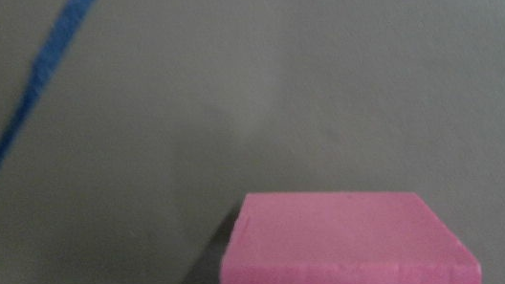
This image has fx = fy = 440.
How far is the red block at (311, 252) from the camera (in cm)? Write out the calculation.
Actual size ≈ 6.6 cm
Edge pixels: (224, 252), (470, 252)
Size in the image = 470 - 224 = 246 px
Distance = focal length × actual size / size in the image = 440 × 6.6 / 246 = 11.8 cm
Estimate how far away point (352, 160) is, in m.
0.192
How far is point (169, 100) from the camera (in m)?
0.199
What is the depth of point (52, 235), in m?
0.200
